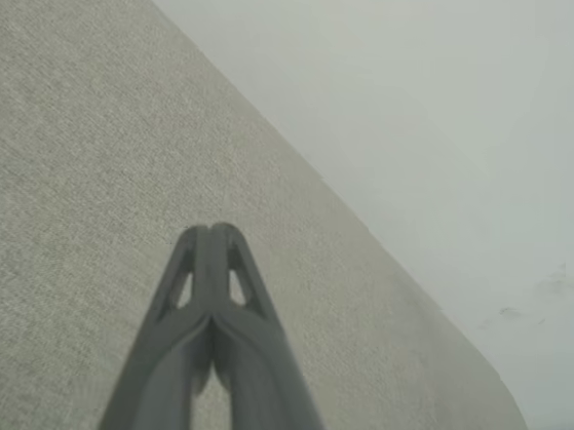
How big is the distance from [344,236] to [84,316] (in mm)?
293

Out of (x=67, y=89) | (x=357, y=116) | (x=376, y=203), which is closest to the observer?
(x=67, y=89)

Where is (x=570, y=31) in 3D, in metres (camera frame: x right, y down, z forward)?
(0.330, -0.216, 0.609)

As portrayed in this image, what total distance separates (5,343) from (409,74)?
582 millimetres

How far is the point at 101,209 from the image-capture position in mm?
227

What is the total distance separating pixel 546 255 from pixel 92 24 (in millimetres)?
774

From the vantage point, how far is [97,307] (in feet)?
0.663

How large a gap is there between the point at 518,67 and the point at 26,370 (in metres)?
0.643

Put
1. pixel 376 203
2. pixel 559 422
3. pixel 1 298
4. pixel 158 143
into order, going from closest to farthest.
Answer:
pixel 1 298 → pixel 158 143 → pixel 376 203 → pixel 559 422

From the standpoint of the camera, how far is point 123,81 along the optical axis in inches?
11.60

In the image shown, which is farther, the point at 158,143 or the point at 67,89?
the point at 158,143

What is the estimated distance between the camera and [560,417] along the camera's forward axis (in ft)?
3.741

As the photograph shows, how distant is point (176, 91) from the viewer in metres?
0.340

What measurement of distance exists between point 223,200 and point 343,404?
0.476ft

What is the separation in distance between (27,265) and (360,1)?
0.517 metres

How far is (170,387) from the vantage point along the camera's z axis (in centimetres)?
6.7

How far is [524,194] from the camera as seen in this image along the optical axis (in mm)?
761

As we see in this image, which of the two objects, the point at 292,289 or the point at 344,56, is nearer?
the point at 292,289

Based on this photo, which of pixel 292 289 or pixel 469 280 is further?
pixel 469 280

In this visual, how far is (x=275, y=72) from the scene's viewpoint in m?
0.642

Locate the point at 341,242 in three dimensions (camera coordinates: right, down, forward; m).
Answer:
(0.046, 0.023, 0.439)

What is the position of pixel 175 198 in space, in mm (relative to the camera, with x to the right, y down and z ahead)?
(-63, -10, 277)

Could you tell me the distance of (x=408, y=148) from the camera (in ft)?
2.342
